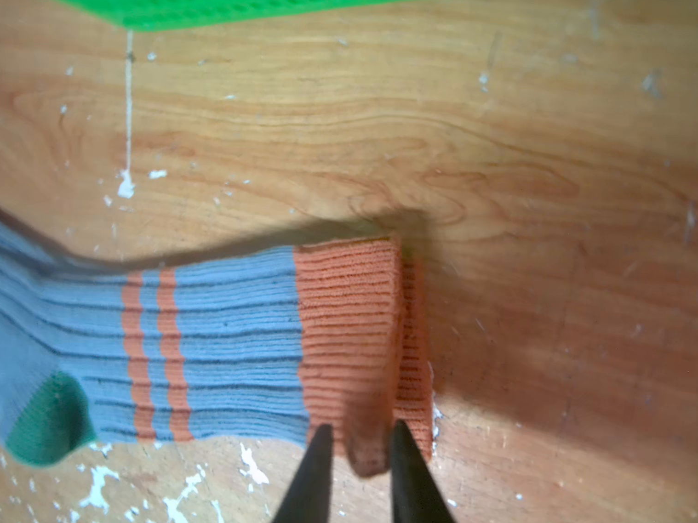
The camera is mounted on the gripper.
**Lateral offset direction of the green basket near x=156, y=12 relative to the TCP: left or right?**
left

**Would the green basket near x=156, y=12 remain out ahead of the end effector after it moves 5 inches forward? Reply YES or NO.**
NO

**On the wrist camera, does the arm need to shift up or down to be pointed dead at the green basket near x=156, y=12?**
up

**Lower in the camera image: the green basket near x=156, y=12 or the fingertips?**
the fingertips

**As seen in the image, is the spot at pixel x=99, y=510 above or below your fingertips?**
below

